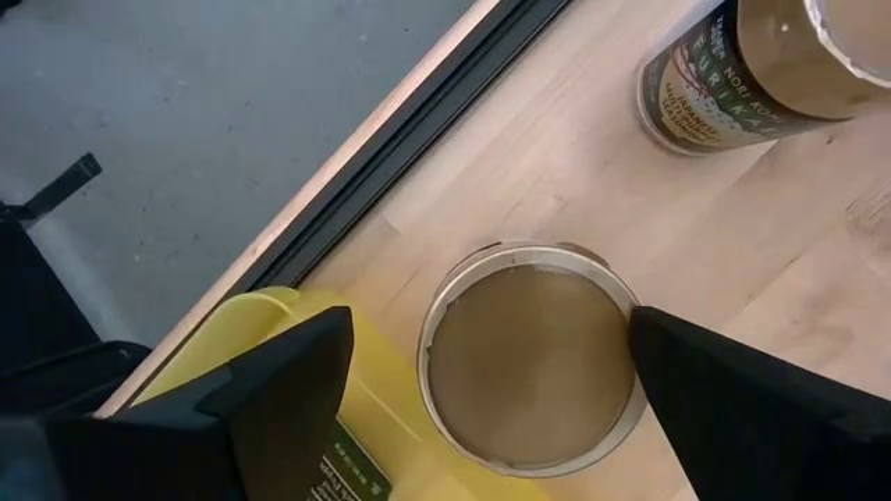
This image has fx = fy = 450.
Operator: Give the lateral move that would center the gripper on the tan cardboard spice cylinder near (533, 391). [inches]
Robot: right: 0.4 inches
Operator: As viewed from the wrist camera, by how much is the tan cardboard spice cylinder near (533, 391) above or below the gripper's line in inches?
Robot: down: 0.6 inches
